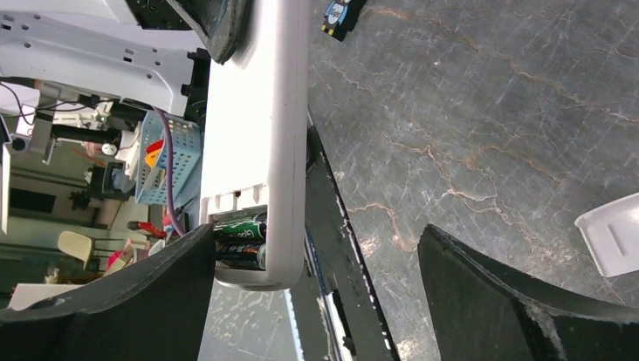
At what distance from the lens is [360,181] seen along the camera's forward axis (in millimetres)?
387

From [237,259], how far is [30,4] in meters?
0.320

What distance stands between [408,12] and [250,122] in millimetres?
317

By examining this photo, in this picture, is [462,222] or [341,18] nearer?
[462,222]

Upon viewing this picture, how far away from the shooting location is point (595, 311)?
0.208ft

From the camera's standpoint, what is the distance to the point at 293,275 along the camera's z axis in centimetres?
12.1

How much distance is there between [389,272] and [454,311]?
22.2 cm

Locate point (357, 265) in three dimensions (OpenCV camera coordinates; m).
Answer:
(0.037, 0.082, 0.361)

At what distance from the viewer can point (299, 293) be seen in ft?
1.373

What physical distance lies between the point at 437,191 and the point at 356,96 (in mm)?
169

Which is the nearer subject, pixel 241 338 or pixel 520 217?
pixel 520 217

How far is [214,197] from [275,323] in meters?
0.339

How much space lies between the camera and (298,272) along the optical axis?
0.123 meters

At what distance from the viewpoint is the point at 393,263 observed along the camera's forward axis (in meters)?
0.325

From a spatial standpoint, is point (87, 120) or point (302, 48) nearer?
point (302, 48)

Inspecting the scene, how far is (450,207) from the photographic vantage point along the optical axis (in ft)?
0.963

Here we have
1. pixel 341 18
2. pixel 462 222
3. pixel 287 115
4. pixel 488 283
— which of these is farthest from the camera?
pixel 341 18

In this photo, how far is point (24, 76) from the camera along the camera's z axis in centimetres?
38.5

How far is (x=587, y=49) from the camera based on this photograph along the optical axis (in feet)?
0.782

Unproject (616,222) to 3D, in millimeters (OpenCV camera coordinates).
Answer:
(162, 23, 201)

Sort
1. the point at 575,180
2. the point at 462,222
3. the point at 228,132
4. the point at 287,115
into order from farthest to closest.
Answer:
the point at 462,222 → the point at 575,180 → the point at 228,132 → the point at 287,115

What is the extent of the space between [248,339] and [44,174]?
599.2cm

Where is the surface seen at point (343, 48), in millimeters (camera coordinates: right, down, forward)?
(30, -165, 475)
